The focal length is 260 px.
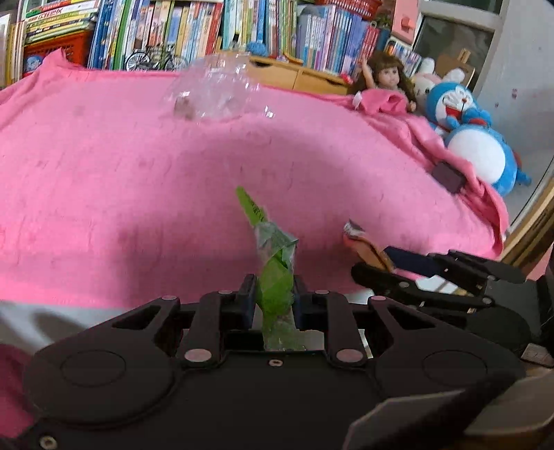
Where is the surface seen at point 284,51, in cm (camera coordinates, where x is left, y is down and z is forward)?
(-2.8, -51.0, 67.1)

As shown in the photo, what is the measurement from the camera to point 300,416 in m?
0.040

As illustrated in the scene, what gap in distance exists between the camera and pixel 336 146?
423 millimetres

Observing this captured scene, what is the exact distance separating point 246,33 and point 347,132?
1.449ft

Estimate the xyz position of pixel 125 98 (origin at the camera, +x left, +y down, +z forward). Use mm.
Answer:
(274, -219, 377)

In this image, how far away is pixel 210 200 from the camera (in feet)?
0.744

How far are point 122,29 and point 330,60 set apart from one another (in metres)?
0.625

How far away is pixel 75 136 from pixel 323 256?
1.103 feet

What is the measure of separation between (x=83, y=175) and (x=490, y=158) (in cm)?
67.9

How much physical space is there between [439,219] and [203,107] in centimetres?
37.9

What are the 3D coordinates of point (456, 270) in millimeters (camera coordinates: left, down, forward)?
(-154, 45, 176)

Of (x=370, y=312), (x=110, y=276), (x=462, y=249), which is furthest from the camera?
(x=462, y=249)

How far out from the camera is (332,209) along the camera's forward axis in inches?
10.45

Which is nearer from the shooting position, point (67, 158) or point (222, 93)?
point (67, 158)

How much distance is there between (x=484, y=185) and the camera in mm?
383

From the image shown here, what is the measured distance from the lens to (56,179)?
0.617ft

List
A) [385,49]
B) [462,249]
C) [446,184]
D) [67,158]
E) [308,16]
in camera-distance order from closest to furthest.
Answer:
[67,158]
[462,249]
[446,184]
[308,16]
[385,49]

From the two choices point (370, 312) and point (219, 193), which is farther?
point (219, 193)

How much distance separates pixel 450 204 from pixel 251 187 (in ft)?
1.169

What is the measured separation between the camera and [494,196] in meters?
0.360

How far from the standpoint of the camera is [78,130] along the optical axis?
0.262 m

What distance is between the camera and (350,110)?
0.687 m

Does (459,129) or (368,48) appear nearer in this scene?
(459,129)
